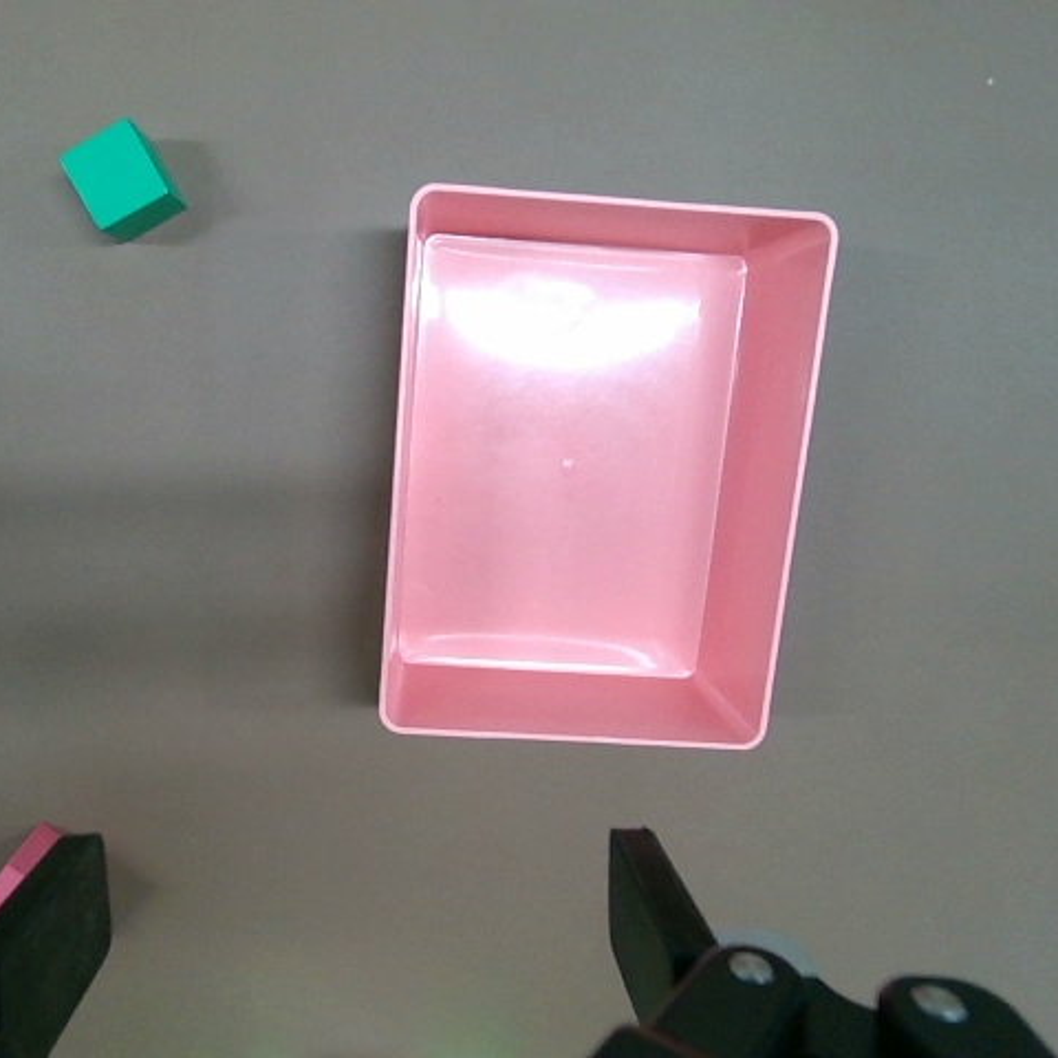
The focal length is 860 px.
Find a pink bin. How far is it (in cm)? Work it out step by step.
Pixel: (785, 463)
Edges: (396, 458), (801, 486)
Apparent size = √((801 - 396)² + (486 - 458)²) = 406 px
Real size ≈ 25.7 cm
Depth = focal length × real size / apparent size = 860 × 25.7 / 406 = 54.4 cm
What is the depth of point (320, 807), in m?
0.643
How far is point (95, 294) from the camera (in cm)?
56.8
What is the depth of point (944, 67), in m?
0.551
